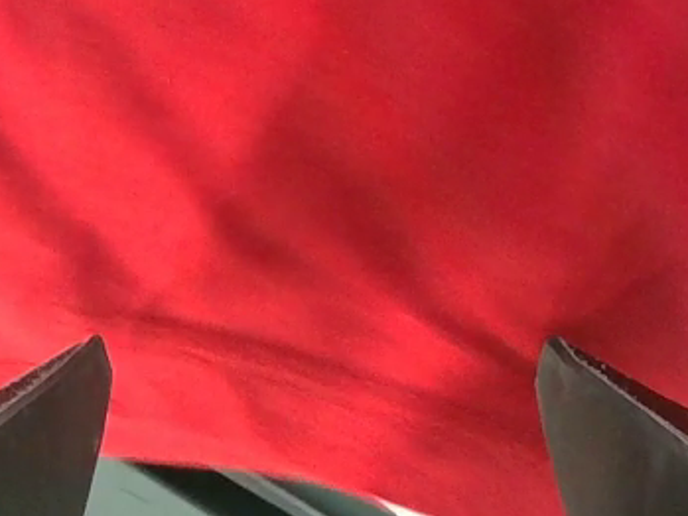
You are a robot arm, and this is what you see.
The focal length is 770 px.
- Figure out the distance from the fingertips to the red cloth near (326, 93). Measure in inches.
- I estimate 2.0 in.
